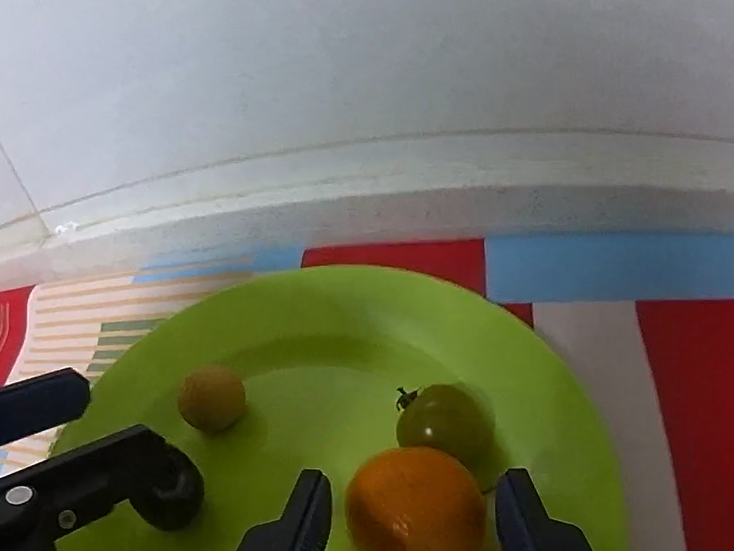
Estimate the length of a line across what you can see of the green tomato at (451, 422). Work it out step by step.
True size ≈ 3.0 cm
Edge pixels: (403, 407), (494, 436)
Apparent size = √((494 − 403)² + (436 − 407)²) = 96 px
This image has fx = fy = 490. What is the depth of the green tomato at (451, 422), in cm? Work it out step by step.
Distance = focal length × true size / apparent size = 490 × 3.0 / 96 = 15.3 cm
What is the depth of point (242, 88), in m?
0.188
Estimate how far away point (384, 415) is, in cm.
17.8
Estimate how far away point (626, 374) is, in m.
0.182
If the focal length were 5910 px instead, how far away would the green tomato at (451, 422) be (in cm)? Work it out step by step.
Distance = focal length × true size / apparent size = 5910 × 3.0 / 96 = 184.7 cm
